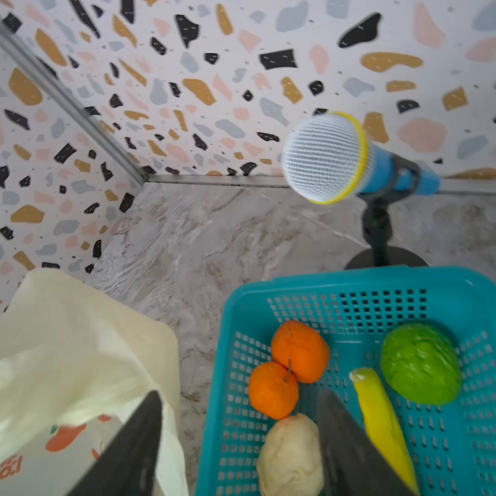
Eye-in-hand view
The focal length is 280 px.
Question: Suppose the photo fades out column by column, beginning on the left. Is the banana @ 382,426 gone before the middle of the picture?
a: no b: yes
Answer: a

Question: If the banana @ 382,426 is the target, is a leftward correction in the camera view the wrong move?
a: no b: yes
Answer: b

